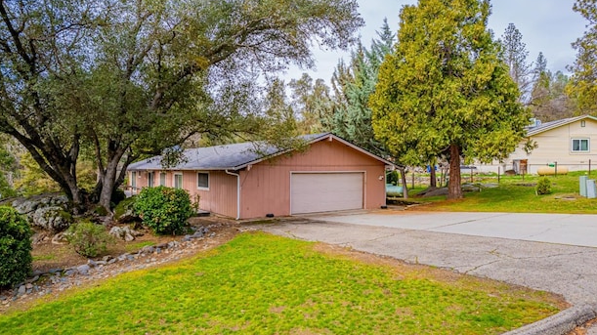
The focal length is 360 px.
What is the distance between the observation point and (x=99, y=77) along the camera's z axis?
886 cm

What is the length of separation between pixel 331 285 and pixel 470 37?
48.5 ft

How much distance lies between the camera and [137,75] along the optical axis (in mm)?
10679

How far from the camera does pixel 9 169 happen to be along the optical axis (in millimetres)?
25874

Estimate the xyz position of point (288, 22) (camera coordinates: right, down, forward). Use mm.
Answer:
(-288, -4237, 10659)

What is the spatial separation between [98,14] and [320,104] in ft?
54.7

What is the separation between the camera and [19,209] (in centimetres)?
1137

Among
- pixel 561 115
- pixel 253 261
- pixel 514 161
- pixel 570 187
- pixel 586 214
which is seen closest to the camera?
pixel 253 261

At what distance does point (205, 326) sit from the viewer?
166 inches

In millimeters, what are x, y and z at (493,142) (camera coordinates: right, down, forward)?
(8099, -1053, 15155)

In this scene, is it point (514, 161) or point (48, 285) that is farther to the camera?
point (514, 161)

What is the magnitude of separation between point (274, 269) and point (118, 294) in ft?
8.14

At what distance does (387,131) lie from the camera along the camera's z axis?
1715 centimetres

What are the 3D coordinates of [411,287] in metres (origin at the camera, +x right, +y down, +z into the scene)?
(1.62, 1.71, 5.21)

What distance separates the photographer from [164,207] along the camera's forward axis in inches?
379

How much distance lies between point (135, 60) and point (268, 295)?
8389 mm

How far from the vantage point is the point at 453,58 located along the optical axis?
16489mm

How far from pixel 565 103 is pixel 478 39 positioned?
37.9 metres

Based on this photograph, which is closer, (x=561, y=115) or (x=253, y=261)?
(x=253, y=261)

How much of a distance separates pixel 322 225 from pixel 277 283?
6.35 m

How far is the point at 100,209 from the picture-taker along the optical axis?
11243 mm

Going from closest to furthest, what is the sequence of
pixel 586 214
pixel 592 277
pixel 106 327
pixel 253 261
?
pixel 106 327 < pixel 592 277 < pixel 253 261 < pixel 586 214

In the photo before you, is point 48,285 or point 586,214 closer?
point 48,285
